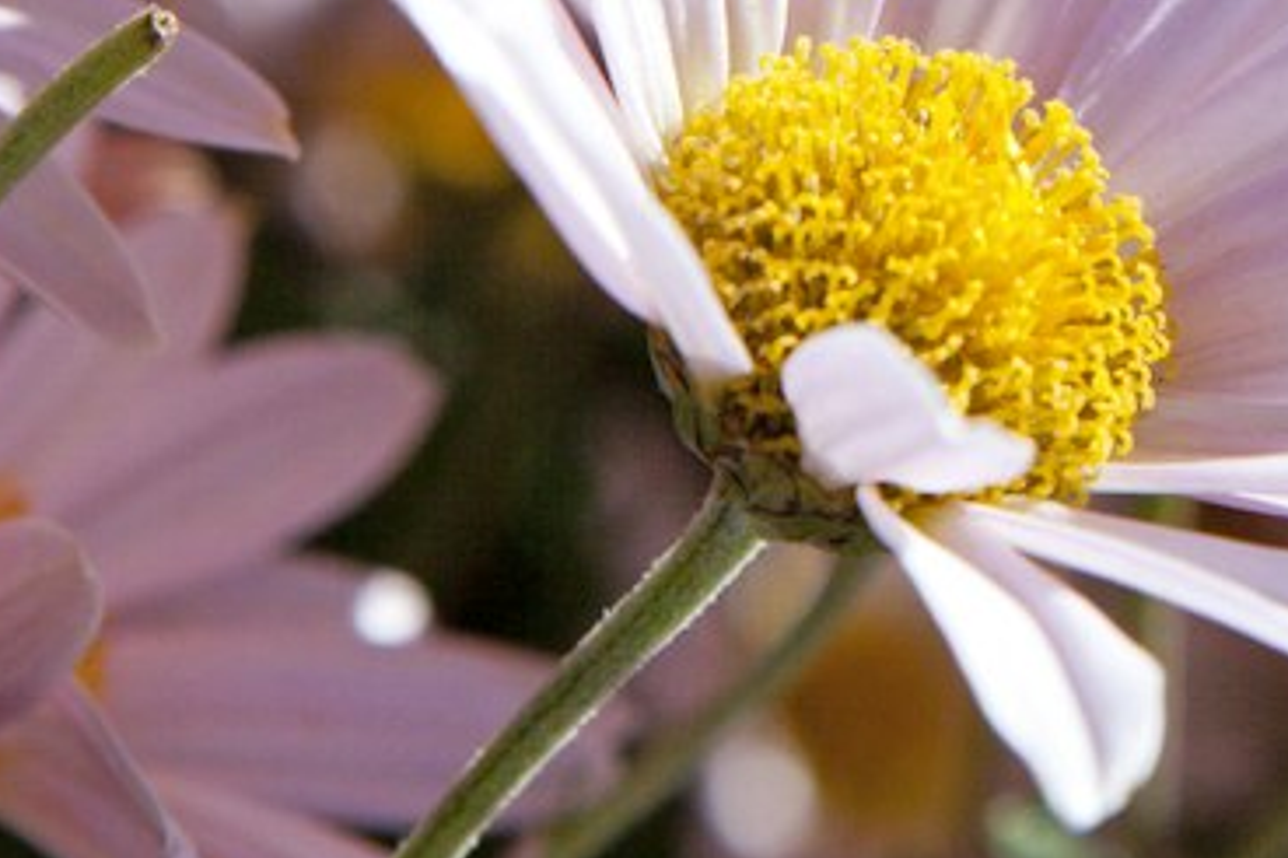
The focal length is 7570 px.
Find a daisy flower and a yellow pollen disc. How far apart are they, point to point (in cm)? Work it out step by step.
Daisy flower: at (1044, 29), depth ≈ 23.3 cm
Yellow pollen disc: at (918, 253), depth ≈ 22.1 cm
Offset in the image plane ≈ 0.7 cm
Depth offset = 23.3 - 22.1 = 1.2 cm
Distance = √(offset in the image plane² + depth offset²) = √(0.7² + 1.2²) = 1.4 cm
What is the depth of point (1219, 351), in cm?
22.7
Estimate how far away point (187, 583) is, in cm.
25.5
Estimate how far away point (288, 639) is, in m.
0.253
